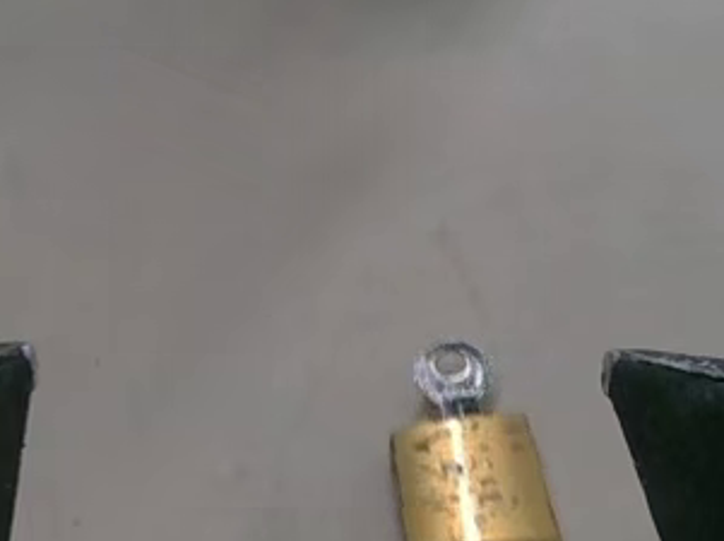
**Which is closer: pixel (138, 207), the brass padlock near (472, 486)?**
the brass padlock near (472, 486)

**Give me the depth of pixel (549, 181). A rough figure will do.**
0.18m

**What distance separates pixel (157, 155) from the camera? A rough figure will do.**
0.19m

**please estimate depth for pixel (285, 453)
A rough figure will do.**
0.14m

